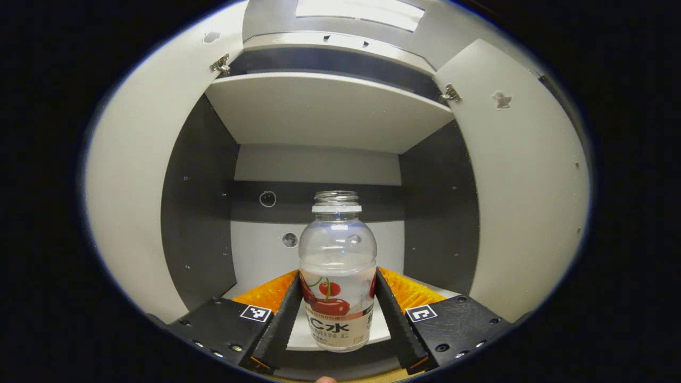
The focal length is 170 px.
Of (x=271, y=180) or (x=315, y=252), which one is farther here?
(x=271, y=180)

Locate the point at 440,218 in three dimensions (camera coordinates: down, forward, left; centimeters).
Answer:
(6.3, 33.3, -22.7)

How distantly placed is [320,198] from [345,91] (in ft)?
0.742

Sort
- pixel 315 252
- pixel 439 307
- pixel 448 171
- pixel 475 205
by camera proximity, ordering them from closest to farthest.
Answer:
pixel 439 307 < pixel 315 252 < pixel 475 205 < pixel 448 171

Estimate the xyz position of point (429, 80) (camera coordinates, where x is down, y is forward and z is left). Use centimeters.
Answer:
(-34.0, 30.2, -23.6)

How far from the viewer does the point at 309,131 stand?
36.8cm

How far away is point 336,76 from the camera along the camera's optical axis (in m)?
0.206

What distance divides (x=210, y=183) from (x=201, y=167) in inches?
1.90

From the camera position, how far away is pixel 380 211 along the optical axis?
0.460 metres

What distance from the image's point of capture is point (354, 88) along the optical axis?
0.739 ft

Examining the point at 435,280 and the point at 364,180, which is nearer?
the point at 435,280

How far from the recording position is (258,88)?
20.4 centimetres

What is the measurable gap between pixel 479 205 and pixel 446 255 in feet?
0.488

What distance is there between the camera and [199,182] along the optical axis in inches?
8.53

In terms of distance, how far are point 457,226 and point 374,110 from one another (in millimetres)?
310

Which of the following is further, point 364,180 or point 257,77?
point 364,180

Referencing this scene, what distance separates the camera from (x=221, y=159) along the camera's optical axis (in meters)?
0.293

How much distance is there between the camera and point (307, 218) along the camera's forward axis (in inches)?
16.18

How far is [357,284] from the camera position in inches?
3.96

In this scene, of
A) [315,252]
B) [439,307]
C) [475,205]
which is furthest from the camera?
[475,205]

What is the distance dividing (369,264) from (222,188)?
35.3 centimetres

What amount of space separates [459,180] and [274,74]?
396 millimetres

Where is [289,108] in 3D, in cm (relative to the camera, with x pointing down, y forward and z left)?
(-18.3, 27.5, 9.4)
